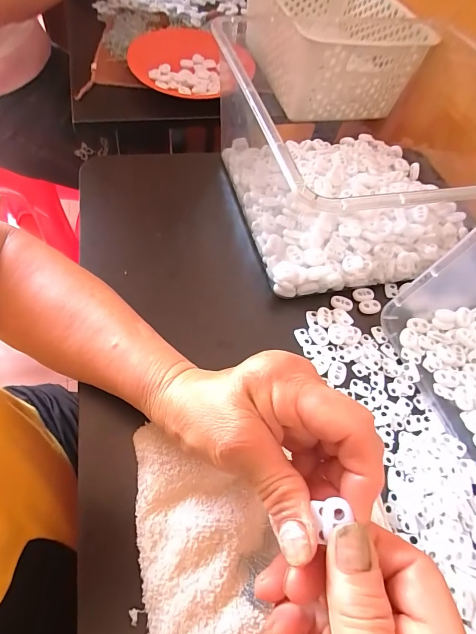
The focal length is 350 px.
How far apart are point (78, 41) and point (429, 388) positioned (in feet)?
2.523

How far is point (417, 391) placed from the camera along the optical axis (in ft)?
1.079

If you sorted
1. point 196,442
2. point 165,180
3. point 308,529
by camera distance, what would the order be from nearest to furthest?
1. point 308,529
2. point 196,442
3. point 165,180

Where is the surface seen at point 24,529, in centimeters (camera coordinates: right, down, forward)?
(-14.7, 14.7, 23.0)

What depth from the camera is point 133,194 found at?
0.440 meters

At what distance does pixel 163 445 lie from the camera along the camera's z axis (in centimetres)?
24.8

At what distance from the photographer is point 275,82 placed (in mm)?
555

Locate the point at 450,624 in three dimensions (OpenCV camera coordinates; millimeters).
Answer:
(80, 117, 139)

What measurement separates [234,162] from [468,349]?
1.087 feet

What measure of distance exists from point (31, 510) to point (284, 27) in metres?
0.634

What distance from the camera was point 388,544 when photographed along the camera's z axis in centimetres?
16.4

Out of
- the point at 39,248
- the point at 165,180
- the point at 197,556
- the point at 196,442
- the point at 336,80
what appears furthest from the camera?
the point at 336,80

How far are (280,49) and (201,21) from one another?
209mm

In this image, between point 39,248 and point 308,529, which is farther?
point 39,248

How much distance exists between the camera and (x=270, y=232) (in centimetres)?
37.9

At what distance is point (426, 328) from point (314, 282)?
116 mm

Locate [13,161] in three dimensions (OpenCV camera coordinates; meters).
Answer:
(-0.503, -0.347, 0.746)

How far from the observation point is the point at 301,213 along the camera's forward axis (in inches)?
15.10

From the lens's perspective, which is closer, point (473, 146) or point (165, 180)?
point (165, 180)

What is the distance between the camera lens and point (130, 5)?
2.120ft

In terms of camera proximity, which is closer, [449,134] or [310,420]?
[310,420]

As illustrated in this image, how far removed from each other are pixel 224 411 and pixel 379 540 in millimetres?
91

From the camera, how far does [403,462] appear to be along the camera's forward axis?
11.51 inches
